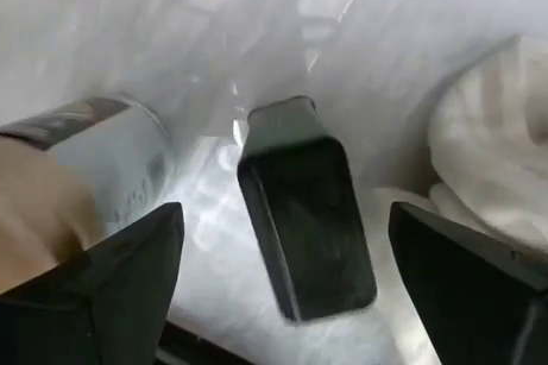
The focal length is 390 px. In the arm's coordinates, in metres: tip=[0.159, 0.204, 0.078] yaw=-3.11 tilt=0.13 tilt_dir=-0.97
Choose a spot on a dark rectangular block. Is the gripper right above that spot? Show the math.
Dark rectangular block: at (307, 222)
Spot straight below the gripper: (291, 216)
Error right in the image: about 0.005 m
Error up in the image: about -0.002 m
Image right, in the arm's axes = (cos(yaw), sin(yaw)) = (cos(-3.11), sin(-3.11)) = (-1.000, -0.032)
Image up, in the arm's axes = (-sin(yaw), cos(yaw)) = (0.032, -1.000)
Move = error right * image right + error up * image up = 0.005 * (-1.000, -0.032) + (-0.002) * (0.032, -1.000) = (-0.005, 0.002) m
Goal = tip + move = (0.159, 0.204) + (-0.005, 0.002) = (0.154, 0.206) m
Distance to move = sqrt((-0.005)^2 + 0.002^2) = 0.005 m
Lined up (within 0.02 m)? 0.005 < 0.02, so yes
